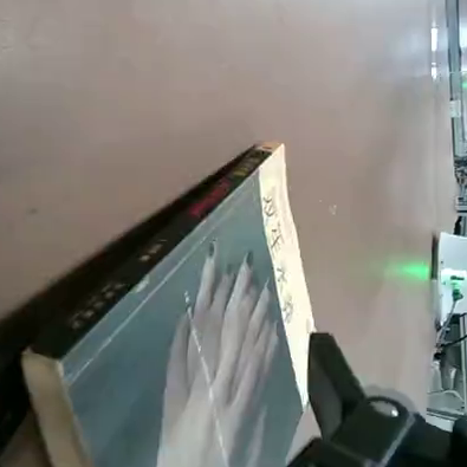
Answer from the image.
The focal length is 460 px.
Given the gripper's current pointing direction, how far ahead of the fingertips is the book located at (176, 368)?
0.6 centimetres.
